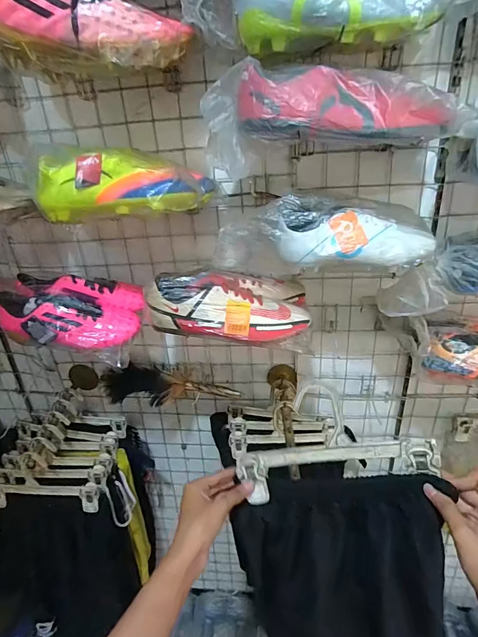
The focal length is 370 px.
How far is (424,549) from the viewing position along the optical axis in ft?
1.386

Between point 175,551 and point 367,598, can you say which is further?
point 367,598

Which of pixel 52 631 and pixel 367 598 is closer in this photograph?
pixel 367 598

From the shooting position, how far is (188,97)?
639 mm

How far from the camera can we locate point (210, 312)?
598 millimetres

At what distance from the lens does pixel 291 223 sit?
56.6 centimetres

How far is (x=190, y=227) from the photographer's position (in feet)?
2.423

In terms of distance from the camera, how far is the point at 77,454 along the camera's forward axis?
846 millimetres

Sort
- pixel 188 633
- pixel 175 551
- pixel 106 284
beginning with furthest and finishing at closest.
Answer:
pixel 188 633 > pixel 106 284 > pixel 175 551

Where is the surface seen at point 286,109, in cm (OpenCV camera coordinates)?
(6.0, -26.3, 46.6)

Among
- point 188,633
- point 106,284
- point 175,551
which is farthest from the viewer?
point 188,633

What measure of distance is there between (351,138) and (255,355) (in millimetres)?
520

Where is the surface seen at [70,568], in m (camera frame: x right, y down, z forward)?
(-0.373, 0.555, 0.823)

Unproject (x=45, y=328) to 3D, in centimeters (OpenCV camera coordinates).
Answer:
(-33.9, 1.7, 65.2)

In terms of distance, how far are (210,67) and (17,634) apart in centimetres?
170.6

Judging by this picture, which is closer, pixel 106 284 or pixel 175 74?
pixel 175 74

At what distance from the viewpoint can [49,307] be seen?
2.118 ft

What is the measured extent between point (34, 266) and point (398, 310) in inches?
30.06

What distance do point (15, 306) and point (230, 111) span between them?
49.3 centimetres

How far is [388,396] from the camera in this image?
0.880 metres

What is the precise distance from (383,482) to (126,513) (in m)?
0.665

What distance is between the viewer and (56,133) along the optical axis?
2.229 feet

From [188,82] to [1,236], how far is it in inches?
18.85
